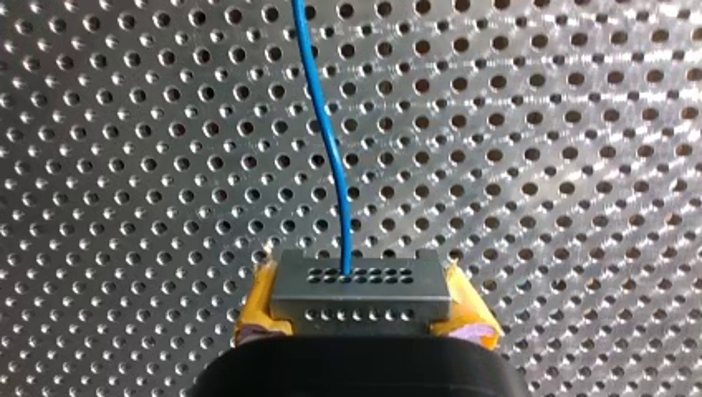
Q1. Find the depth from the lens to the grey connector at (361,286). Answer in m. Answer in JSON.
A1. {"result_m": 0.12}

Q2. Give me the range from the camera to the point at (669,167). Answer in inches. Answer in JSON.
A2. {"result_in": 11}

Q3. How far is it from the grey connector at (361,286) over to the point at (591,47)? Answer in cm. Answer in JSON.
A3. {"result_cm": 21}

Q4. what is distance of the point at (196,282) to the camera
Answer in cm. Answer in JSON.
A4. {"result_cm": 32}

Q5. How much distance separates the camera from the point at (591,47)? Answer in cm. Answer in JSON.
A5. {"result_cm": 26}

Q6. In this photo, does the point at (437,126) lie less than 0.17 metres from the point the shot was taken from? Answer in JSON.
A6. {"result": false}

